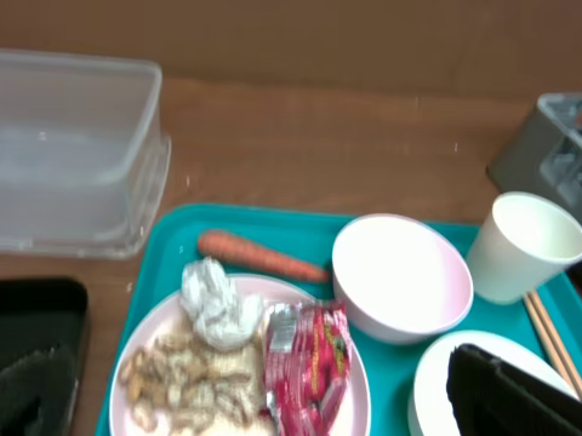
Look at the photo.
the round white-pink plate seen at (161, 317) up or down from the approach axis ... down
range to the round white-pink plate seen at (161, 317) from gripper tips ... 0.245 m
